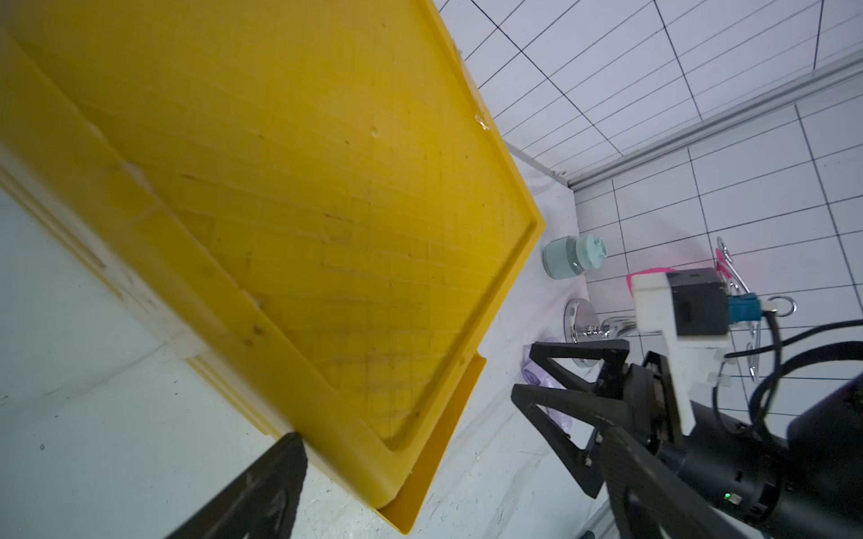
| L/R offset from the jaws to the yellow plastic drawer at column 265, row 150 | 6.1 cm left |
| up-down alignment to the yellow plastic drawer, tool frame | 7.6 cm up |
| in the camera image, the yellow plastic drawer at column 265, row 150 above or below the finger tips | above |
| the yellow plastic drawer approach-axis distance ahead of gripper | 4.7 cm |
